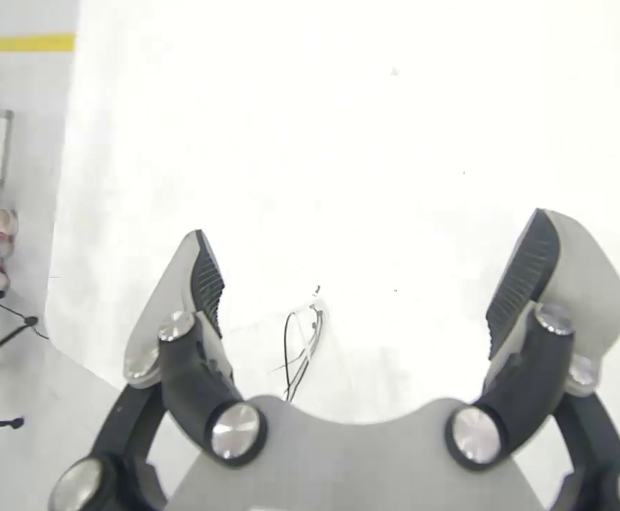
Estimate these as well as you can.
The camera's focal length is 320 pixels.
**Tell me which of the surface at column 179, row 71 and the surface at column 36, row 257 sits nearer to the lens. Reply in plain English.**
The surface at column 179, row 71, it seems.

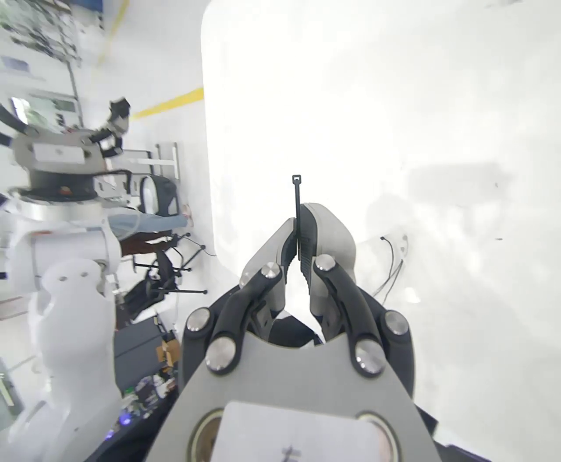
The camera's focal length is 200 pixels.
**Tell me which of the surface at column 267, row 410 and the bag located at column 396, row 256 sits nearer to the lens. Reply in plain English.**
The surface at column 267, row 410, it seems.

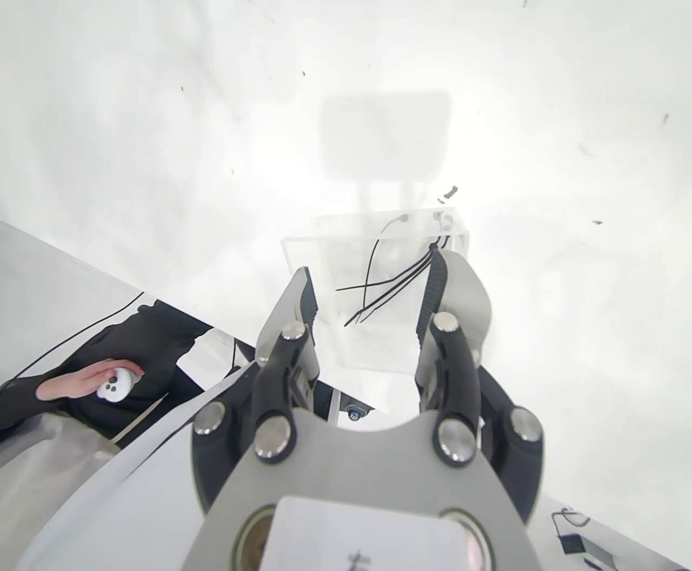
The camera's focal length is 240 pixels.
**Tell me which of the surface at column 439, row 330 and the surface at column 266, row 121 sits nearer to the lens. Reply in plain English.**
The surface at column 439, row 330, it seems.

